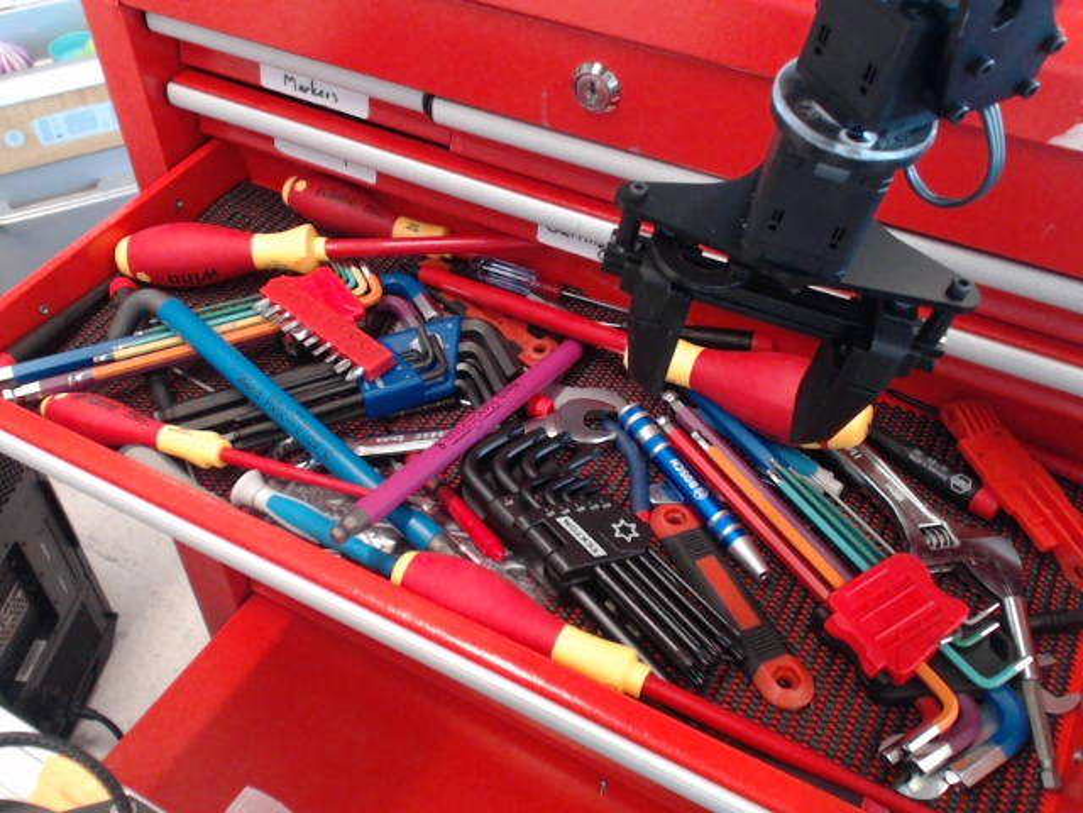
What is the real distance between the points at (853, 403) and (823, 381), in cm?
2.2
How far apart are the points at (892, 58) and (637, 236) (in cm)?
9.2
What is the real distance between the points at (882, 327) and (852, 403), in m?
0.03
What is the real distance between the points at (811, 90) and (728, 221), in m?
0.05
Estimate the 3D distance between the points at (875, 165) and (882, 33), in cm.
3.0
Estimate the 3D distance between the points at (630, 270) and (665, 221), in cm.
2.4
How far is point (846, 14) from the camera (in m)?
0.23
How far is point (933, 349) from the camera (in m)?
0.29
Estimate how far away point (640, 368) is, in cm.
31.6
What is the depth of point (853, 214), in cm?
25.6
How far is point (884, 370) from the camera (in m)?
0.29
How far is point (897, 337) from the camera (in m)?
0.28
